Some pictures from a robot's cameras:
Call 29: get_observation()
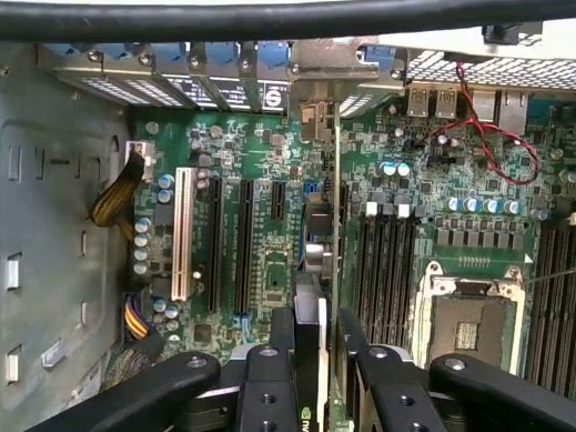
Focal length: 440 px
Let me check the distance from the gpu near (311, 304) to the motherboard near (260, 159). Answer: Estimated: 6.3 in.
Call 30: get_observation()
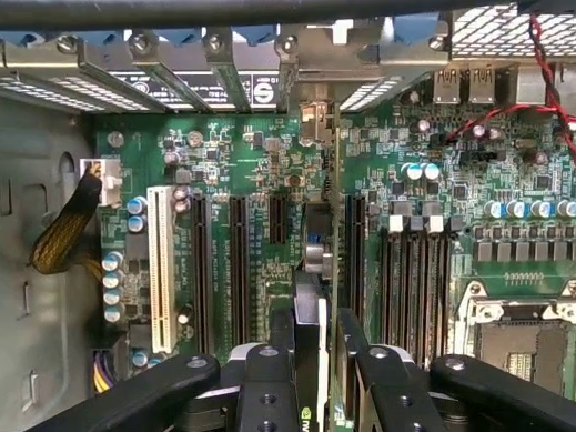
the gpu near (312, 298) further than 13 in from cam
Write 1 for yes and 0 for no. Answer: 0
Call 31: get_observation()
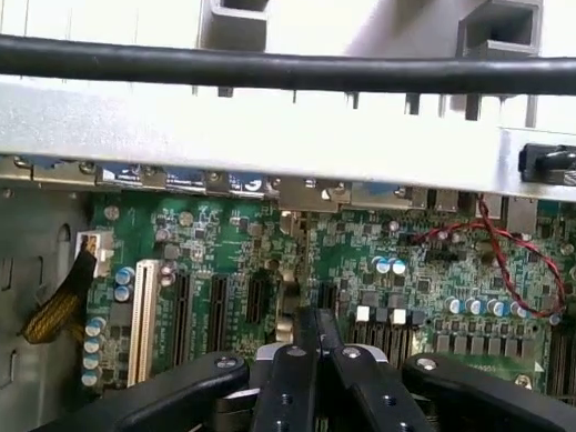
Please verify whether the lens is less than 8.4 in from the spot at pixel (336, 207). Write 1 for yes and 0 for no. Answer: 1
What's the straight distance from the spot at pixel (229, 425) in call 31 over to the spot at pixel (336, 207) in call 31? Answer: Around 2.9 in, point to point.
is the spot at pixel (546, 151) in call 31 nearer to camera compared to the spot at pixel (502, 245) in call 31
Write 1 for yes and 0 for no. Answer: 1
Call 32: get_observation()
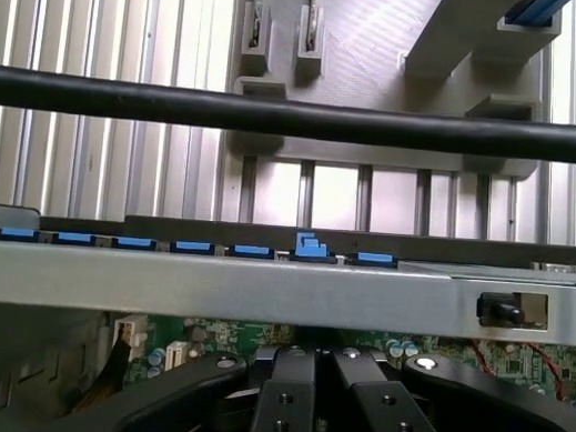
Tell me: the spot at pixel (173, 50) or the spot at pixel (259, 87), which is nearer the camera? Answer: The spot at pixel (259, 87) is nearer the lens.
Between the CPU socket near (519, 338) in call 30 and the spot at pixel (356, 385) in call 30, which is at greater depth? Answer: The CPU socket near (519, 338) in call 30, I'd say.
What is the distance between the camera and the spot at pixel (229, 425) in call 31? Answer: Estimated at 4.0 in.
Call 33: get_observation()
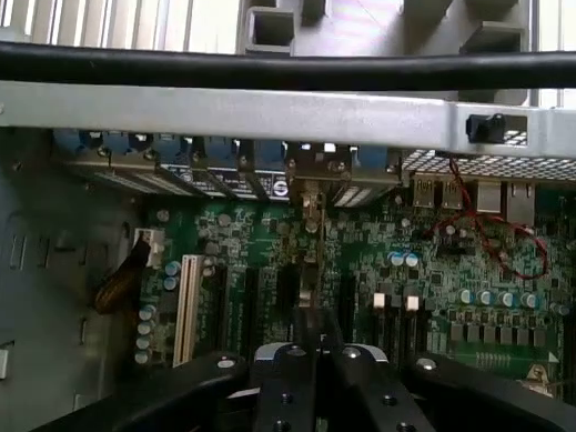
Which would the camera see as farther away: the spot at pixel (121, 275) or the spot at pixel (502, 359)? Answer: Farther: the spot at pixel (502, 359)
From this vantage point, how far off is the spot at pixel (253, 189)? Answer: Roughly 9.6 in from the viewpoint.
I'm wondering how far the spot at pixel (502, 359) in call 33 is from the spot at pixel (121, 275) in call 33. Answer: Around 9.3 in, point to point.
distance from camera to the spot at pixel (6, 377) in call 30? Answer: Estimated at 6.4 in.
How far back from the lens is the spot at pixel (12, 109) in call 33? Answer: Maybe 5.6 in.
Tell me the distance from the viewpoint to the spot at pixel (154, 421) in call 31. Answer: The camera is 3.5 in from the spot at pixel (154, 421) in call 31.
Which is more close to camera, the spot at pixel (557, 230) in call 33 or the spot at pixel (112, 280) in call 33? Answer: Closer: the spot at pixel (112, 280) in call 33
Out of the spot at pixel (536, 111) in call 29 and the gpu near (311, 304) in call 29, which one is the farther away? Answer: Farther: the spot at pixel (536, 111) in call 29
